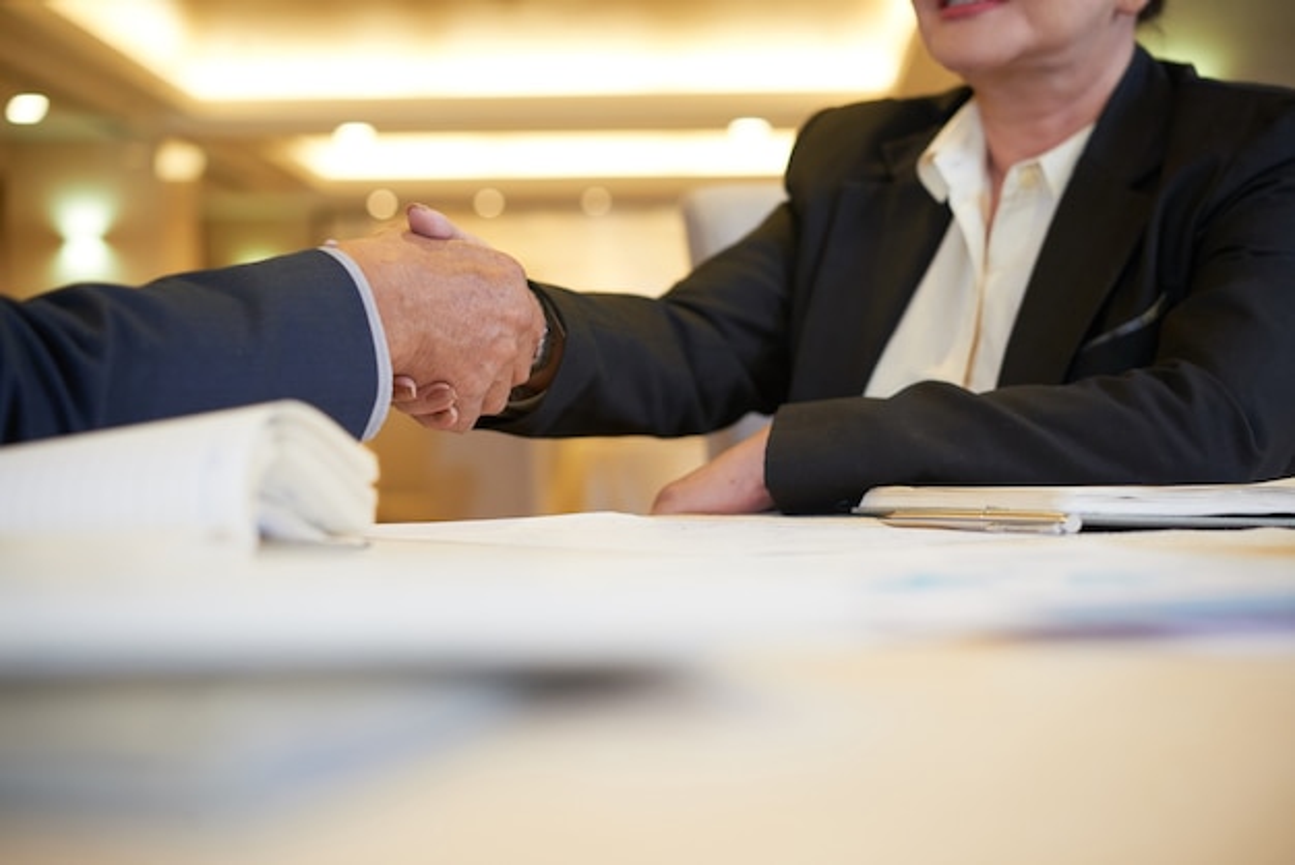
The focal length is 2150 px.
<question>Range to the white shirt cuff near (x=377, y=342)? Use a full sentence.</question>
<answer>In camera coordinates, the white shirt cuff near (x=377, y=342) has a depth of 42.7 inches.</answer>
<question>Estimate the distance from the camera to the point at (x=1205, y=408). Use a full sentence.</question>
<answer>The camera sees the point at (x=1205, y=408) at a depth of 55.1 inches.</answer>
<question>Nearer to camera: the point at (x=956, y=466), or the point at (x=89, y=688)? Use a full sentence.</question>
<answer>Between the point at (x=89, y=688) and the point at (x=956, y=466), the nearer to the camera turns out to be the point at (x=89, y=688).</answer>
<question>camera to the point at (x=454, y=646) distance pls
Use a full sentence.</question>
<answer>The camera is separated from the point at (x=454, y=646) by 30.0 inches.</answer>
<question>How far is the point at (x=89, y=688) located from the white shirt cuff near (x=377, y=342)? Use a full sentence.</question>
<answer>A string stretched from the point at (x=89, y=688) to the white shirt cuff near (x=377, y=342) would measure 14.3 inches.</answer>
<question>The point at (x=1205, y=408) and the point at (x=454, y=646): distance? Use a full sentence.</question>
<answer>The estimated distance from the point at (x=454, y=646) to the point at (x=1205, y=408) is 30.5 inches.</answer>
